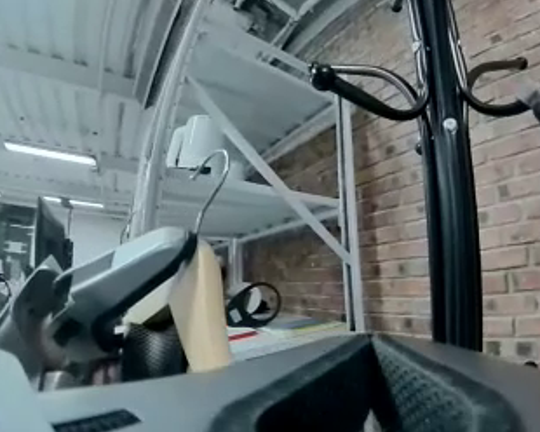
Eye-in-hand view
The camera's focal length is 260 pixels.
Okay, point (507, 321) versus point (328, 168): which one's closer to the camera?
point (507, 321)
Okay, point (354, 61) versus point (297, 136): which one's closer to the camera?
point (354, 61)
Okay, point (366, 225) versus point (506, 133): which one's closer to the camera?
point (506, 133)
